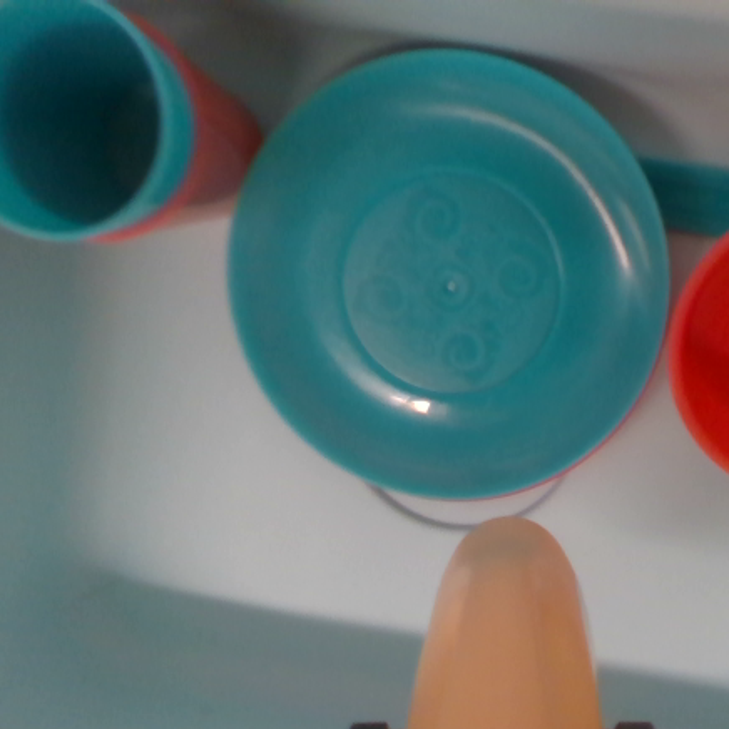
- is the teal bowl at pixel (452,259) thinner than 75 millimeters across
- No
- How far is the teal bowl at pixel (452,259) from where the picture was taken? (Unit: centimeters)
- 31.0 centimeters
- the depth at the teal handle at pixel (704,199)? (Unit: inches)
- 12.1 inches
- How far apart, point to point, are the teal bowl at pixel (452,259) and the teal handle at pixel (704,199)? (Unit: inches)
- 3.1 inches
